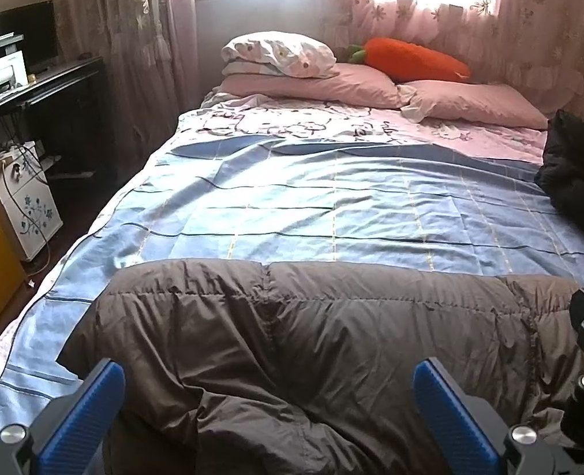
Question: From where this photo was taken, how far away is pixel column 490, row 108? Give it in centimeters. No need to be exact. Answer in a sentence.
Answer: Pixel column 490, row 108 lies at roughly 104 centimeters from the camera.

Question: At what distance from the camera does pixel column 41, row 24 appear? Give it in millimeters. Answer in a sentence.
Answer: The range from the camera to pixel column 41, row 24 is 1133 millimeters.

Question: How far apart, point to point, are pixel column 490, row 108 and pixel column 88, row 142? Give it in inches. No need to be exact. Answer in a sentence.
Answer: A string stretched from pixel column 490, row 108 to pixel column 88, row 142 would measure 66 inches.

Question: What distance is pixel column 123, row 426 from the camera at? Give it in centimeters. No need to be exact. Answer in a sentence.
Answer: The camera sees pixel column 123, row 426 at a depth of 24 centimeters.

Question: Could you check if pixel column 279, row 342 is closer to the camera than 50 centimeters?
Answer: yep

